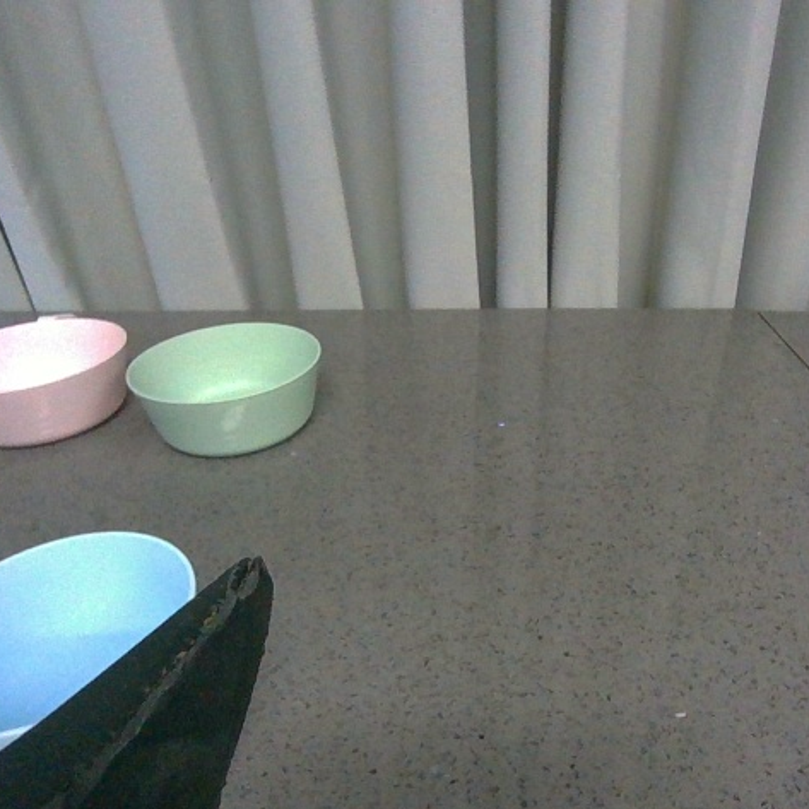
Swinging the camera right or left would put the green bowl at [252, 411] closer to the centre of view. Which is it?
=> left
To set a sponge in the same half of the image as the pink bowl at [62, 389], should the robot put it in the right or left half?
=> left
